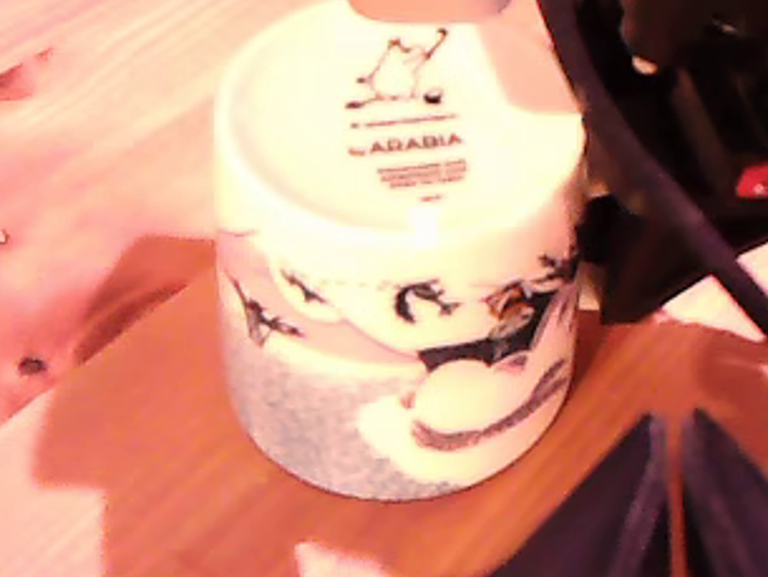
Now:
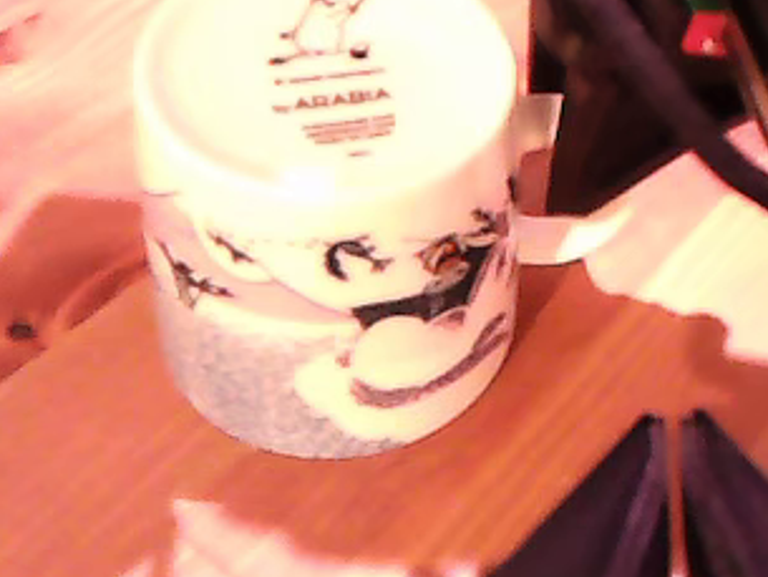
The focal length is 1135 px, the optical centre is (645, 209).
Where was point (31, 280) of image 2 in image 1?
[42, 316]
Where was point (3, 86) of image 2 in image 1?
[14, 122]
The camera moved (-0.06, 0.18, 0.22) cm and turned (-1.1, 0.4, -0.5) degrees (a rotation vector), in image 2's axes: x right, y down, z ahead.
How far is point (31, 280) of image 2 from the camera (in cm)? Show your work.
In image 1: (42, 316)
Lens distortion: small
Corrected for the turn = (42, 316) rotated by (1.1, -0.4, 0.5) degrees = (32, 289)
Shift in y = 289 − 280 = 9 px, too small to triangulate
Depth by eye ≈ 26.9 cm
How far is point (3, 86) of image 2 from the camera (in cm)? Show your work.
In image 1: (14, 122)
Lens distortion: small
Corrected for the turn = (14, 122) rotated by (1.1, -0.4, 0.5) degrees = (3, 94)
Shift in y = 94 − 86 = 8 px, too small to triangulate
Depth by eye ≈ 30.6 cm
